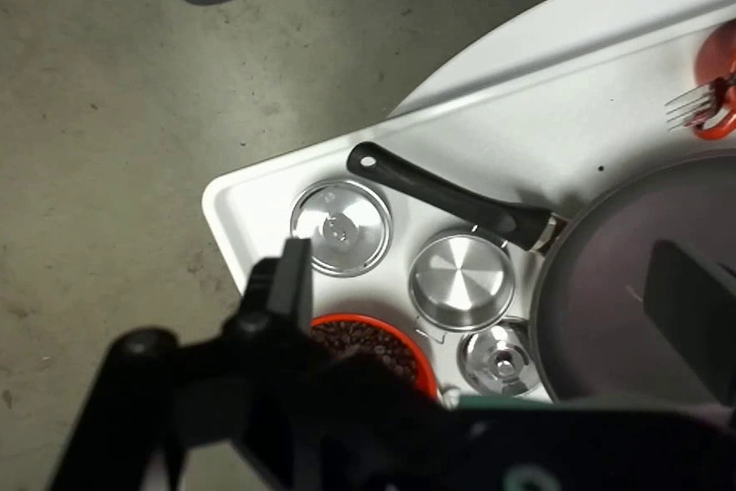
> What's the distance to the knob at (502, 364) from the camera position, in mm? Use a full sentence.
The knob at (502, 364) lies at roughly 614 millimetres from the camera.
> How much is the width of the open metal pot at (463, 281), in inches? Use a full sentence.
The open metal pot at (463, 281) is roughly 4.0 inches across.
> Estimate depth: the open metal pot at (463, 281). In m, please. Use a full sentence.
The open metal pot at (463, 281) sits 0.598 metres from the camera.
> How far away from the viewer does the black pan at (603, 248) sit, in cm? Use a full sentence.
The black pan at (603, 248) has a depth from the camera of 57.6 centimetres.
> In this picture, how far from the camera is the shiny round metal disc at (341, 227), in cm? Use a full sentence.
The distance from the camera to the shiny round metal disc at (341, 227) is 58.5 centimetres.
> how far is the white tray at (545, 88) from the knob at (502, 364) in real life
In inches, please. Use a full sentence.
The direct distance between the knob at (502, 364) and the white tray at (545, 88) works out to 10.8 inches.
